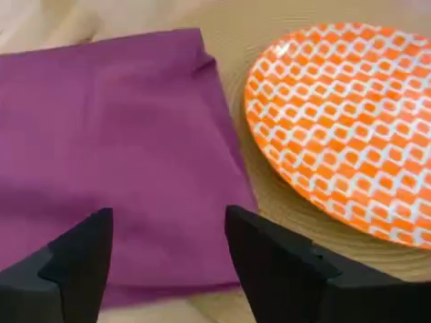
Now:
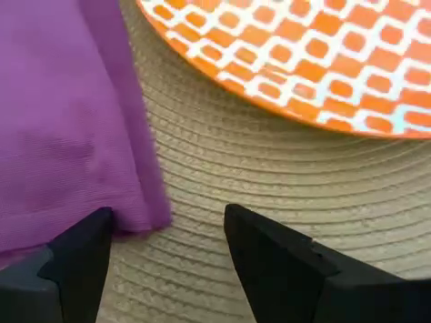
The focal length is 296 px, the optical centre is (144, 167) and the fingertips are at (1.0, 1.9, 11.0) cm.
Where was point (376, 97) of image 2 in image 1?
[402, 220]
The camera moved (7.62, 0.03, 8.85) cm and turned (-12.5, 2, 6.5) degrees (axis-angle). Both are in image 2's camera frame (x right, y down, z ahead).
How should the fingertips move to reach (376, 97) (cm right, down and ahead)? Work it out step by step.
In image 1: (402, 220)
Lens distortion: small
Without the rotation = (402, 220) rotated by (12.5, -2, -6.5) degrees = (384, 127)
Shift in y = 127 − 97 = 30 px
Pixels from centre = 127 − 167 = -40 px
Depth = (focal length × move down − pixels from centre × move ahead) / shift = (296 × 0.03 − (-40) × 8.85) / 30 = (8.88 − (-354)) / 30 = 362.88 / 30 = 12.1 cm
Right of the camera ≈ 9.7 cm
Down from the camera ≈ -2.9 cm
From the fingertips = (right, down, depth) − fingertips = (9.7, -2.9, 12.1) − (1.0, 1.9, 11.0) = (8.7, -4.8, 1.1) cm
Between the fingers? no
